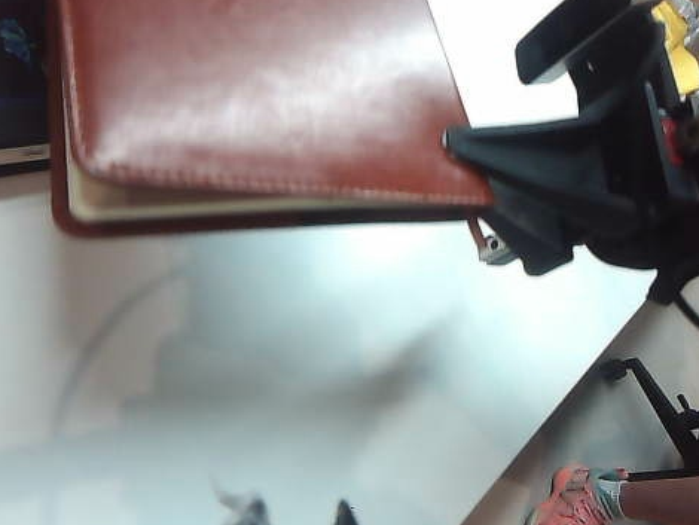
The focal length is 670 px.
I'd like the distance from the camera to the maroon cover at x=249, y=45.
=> 220 millimeters from the camera.
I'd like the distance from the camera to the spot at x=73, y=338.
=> 260 millimeters from the camera.
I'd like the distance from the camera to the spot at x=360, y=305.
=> 362 millimeters from the camera.
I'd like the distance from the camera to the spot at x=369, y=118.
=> 240 millimeters from the camera.
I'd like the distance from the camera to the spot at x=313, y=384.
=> 322 millimeters from the camera.
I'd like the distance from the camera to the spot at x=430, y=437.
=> 357 millimeters from the camera.
